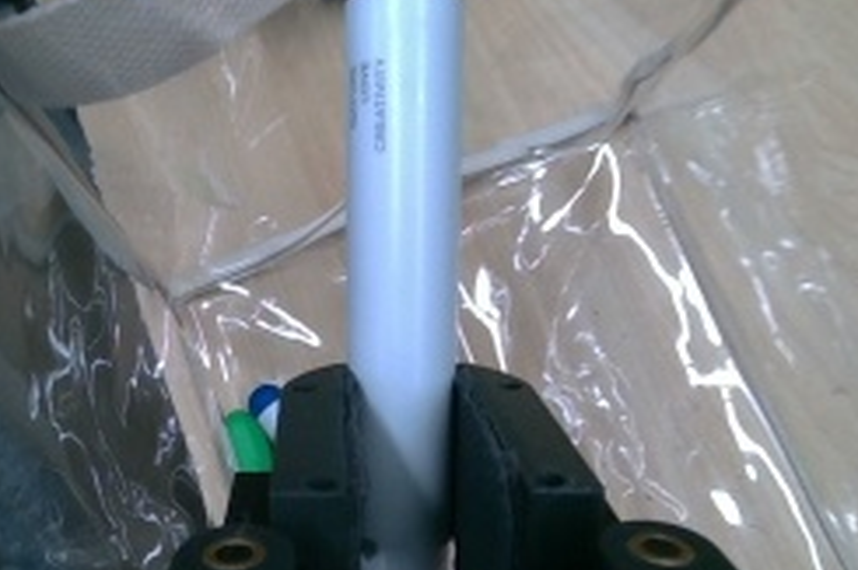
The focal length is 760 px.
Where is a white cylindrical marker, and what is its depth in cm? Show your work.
Location: (404, 8)
Opposite edges: (351, 291), (453, 291)
Apparent size = 453 − 351 = 102 px
Real size ≈ 1.3 cm
Depth = focal length × real size ÷ apparent size = 760 × 1.3 ÷ 102 = 9.7 cm
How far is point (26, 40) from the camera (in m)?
0.13
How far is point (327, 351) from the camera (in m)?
0.30
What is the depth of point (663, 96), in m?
0.31
